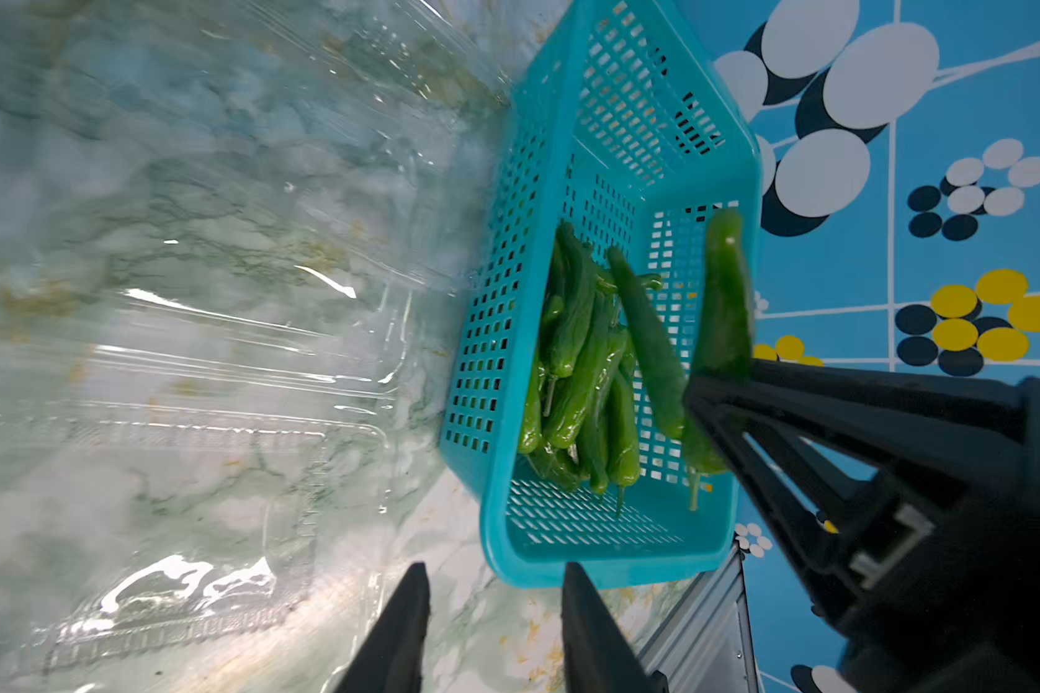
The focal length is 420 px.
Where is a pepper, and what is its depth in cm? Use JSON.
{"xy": [568, 339], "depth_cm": 26.6}
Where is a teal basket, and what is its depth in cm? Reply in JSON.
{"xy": [630, 153], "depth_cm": 39.5}
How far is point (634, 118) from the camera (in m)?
0.362
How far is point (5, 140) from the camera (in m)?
0.162
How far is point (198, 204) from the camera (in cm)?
20.1
